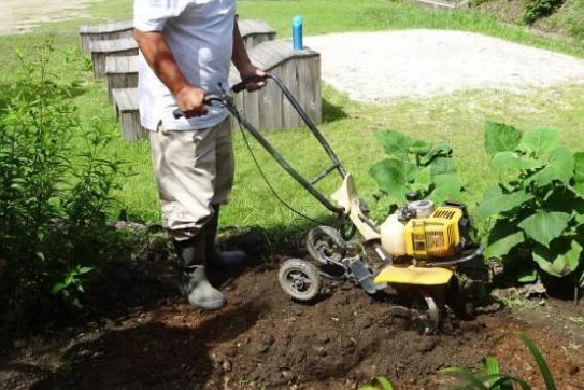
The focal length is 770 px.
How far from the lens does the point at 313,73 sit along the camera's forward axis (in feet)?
23.0

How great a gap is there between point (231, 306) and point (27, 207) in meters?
1.06

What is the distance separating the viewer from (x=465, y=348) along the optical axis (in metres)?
3.28

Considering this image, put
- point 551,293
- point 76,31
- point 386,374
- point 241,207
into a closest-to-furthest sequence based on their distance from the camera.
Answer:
point 386,374 → point 551,293 → point 241,207 → point 76,31

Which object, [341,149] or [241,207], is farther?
[341,149]

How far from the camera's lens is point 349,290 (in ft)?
12.3

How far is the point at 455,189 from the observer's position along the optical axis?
3.73 meters

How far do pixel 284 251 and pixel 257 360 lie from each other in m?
1.23

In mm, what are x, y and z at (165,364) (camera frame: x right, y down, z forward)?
(-532, 711, 3311)

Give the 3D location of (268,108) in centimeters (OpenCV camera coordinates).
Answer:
(-21, -77, 689)

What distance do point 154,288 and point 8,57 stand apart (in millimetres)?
7920

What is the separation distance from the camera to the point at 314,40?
11.7 m

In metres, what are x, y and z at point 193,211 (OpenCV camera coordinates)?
(-0.47, 0.08, 3.74)

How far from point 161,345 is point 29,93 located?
57.6 inches

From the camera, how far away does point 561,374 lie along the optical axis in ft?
10.1

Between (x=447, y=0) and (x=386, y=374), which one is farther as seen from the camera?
(x=447, y=0)

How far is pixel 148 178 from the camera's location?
5.86 metres

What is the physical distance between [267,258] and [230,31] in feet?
4.30

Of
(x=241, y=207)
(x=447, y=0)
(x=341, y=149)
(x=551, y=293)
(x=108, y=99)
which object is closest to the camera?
(x=551, y=293)

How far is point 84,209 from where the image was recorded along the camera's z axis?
12.0ft

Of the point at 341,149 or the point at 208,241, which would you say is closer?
the point at 208,241

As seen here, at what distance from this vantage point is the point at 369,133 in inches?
269

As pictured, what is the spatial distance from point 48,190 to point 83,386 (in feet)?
2.87
